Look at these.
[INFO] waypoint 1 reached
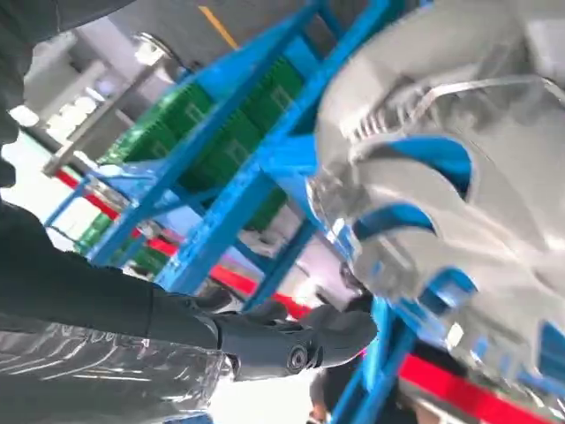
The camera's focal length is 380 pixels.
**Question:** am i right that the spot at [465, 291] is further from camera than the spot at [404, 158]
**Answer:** Yes

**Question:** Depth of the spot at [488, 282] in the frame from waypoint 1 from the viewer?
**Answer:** 304 mm

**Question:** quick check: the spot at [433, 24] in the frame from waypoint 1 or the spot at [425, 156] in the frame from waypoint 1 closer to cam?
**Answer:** The spot at [433, 24] in the frame from waypoint 1

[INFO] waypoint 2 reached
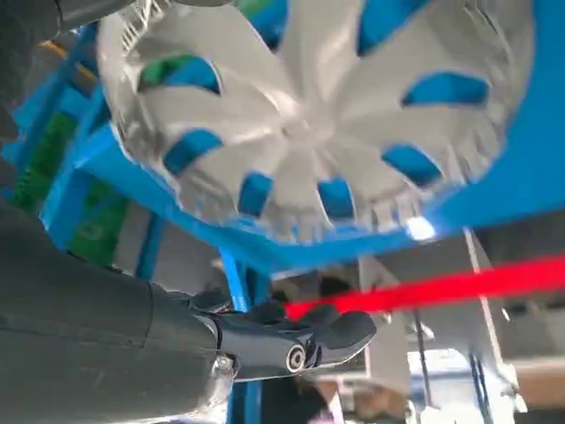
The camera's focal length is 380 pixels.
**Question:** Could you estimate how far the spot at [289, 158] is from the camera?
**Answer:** 452 mm

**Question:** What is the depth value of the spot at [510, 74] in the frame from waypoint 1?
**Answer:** 136 mm

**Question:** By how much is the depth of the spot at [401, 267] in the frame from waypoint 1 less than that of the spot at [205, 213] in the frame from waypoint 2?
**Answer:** 133 mm

